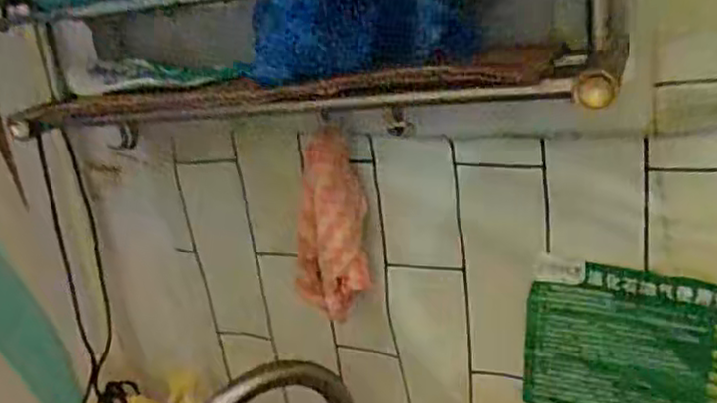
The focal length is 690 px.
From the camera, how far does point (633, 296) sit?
0.542 metres

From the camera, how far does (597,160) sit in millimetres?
519

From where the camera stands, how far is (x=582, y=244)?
54.7 cm

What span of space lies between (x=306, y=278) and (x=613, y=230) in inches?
10.37

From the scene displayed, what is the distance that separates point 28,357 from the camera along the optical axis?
0.756 m

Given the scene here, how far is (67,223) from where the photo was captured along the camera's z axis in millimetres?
726

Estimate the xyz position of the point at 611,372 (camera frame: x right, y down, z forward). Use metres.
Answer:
(0.211, 0.143, 0.571)

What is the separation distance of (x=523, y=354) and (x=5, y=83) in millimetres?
539

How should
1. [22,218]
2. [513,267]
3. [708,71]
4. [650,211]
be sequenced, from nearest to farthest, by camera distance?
[708,71] → [650,211] → [513,267] → [22,218]

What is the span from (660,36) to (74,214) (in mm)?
578

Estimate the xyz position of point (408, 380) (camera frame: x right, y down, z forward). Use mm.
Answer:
(49, 175, 672)

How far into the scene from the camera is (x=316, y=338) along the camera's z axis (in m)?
0.740

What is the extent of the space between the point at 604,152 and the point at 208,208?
406 millimetres

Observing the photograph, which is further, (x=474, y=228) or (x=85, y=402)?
(x=85, y=402)

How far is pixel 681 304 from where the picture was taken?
527 millimetres

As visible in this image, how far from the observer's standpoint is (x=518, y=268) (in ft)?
1.908

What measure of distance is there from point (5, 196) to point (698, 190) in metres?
0.642

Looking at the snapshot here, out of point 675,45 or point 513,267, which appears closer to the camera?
point 675,45

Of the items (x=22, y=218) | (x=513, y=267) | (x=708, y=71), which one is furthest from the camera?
(x=22, y=218)

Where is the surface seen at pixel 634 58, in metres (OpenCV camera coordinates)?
(0.196, -0.101, 0.486)

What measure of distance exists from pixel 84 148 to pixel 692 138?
558 mm

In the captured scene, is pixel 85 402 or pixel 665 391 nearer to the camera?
pixel 665 391

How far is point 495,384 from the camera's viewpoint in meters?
0.621
